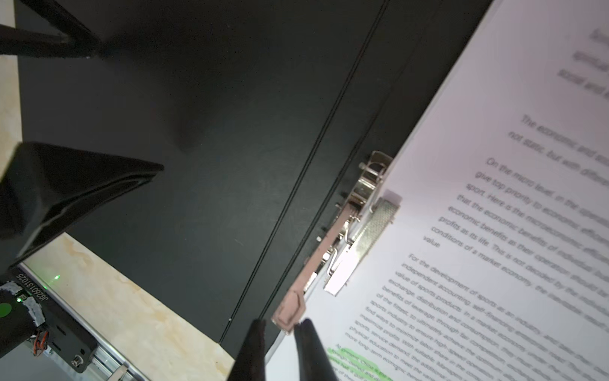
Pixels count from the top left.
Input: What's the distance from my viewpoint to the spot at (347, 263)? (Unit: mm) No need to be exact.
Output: 159 millimetres.
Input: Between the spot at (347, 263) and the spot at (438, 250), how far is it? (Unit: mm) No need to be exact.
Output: 49 millimetres.
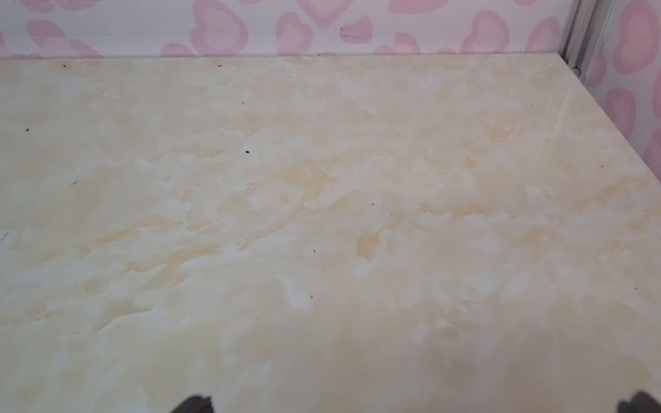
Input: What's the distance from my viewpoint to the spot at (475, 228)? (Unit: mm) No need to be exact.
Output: 277 millimetres.
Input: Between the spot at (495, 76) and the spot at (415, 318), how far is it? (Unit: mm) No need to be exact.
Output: 278 millimetres.
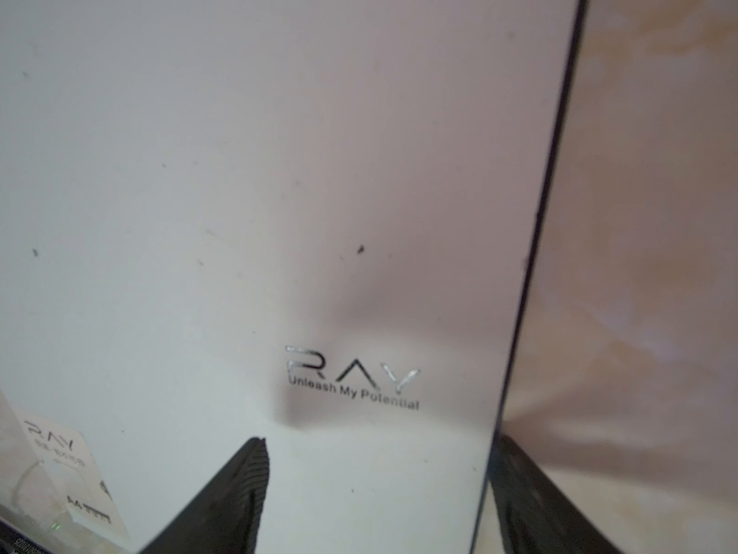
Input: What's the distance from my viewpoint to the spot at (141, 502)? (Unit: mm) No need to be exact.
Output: 167 millimetres.
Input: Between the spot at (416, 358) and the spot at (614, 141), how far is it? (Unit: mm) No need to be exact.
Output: 65 millimetres.
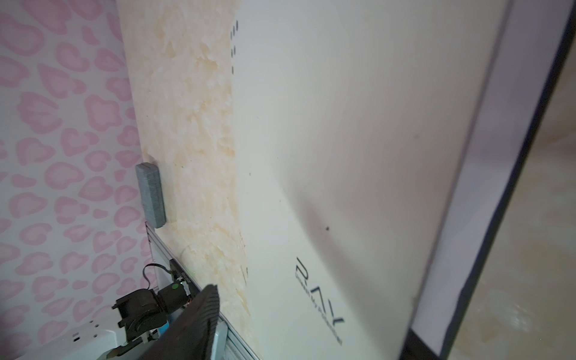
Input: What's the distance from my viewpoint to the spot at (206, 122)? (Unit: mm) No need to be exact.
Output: 318 millimetres.
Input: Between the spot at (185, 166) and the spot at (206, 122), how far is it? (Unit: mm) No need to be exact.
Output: 129 millimetres.
